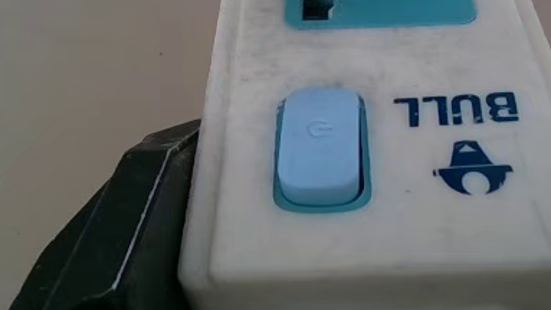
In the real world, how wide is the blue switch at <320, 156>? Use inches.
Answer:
0.4 in or so.
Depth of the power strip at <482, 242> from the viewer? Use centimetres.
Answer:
7.0 cm, roughly.
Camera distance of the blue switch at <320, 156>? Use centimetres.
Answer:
Looks like 7.6 cm.
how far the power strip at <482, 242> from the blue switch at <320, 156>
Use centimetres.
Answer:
Close to 2.3 cm.
